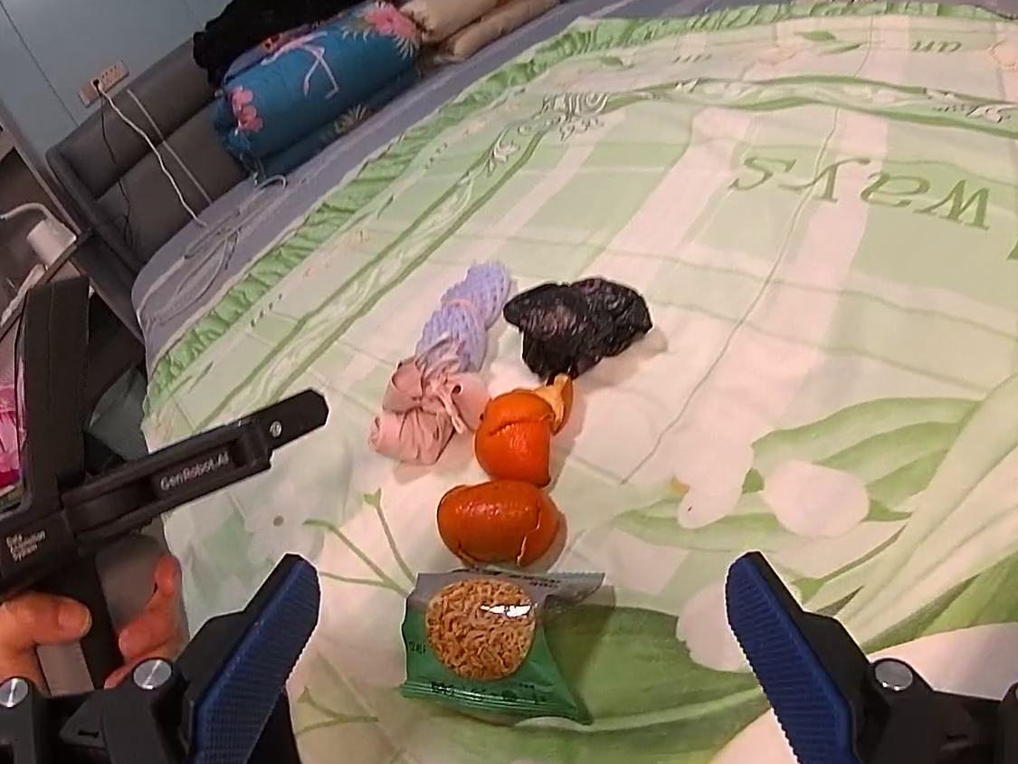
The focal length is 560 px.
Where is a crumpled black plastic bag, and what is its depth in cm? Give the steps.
Pixel: (578, 323)
Endpoints: (522, 347), (640, 295)
Size in pixels = √((640 - 522)² + (347 - 295)²) = 129 px
Physical size ≈ 8.0 cm
Distance = focal length · physical size / size in pixels = 560 · 8.0 / 129 = 34.7 cm
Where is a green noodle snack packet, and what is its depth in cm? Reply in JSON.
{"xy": [497, 645], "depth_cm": 20.3}
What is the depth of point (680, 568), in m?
0.235
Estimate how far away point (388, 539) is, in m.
0.322
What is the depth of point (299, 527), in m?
0.365
